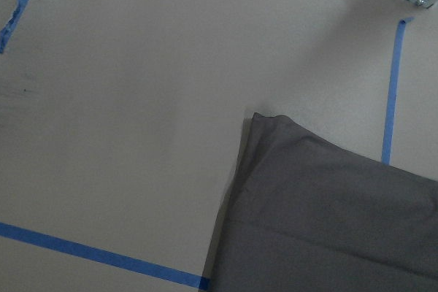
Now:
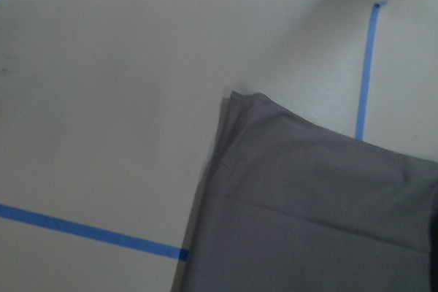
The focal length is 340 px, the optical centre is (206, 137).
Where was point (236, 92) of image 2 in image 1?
[259, 113]
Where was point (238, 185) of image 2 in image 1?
[260, 210]
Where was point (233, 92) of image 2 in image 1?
[255, 113]
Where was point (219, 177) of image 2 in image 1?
[241, 202]
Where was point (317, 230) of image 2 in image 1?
[343, 259]
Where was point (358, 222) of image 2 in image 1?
[385, 251]
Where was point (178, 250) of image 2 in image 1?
[199, 278]
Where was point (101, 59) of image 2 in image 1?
[122, 79]
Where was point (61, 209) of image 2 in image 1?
[79, 234]
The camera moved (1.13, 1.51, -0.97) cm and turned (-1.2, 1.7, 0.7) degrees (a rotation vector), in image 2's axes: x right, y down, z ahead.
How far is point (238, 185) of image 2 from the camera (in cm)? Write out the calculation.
Match in image 1: (260, 210)
Lens distortion: small
Corrected for the turn = (260, 210) rotated by (1.2, -1.7, -0.7) degrees = (250, 202)
Shift in y = 202 − 185 = 17 px
Pixels from centre = 202 − 137 = 65 px
Depth = (focal length × move down − pixels from centre × move ahead) ÷ shift = (340 × 1.51 − 65 × (-0.97)) ÷ 17 = (513.4 − (-63.05)) ÷ 17 = 576.45 ÷ 17 = 33.9 cm
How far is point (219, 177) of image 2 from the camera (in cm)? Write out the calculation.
Match in image 1: (241, 202)
Lens distortion: small
Corrected for the turn = (241, 202) rotated by (1.2, -1.7, -0.7) degrees = (231, 194)
Shift in y = 194 − 177 = 17 px
Pixels from centre = 194 − 137 = 57 px
Depth = (focal length × move down − pixels from centre × move ahead) ÷ shift = (340 × 1.51 − 57 × (-0.97)) ÷ 17 = (513.4 − (-55.29)) ÷ 17 = 568.69 ÷ 17 = 33.5 cm
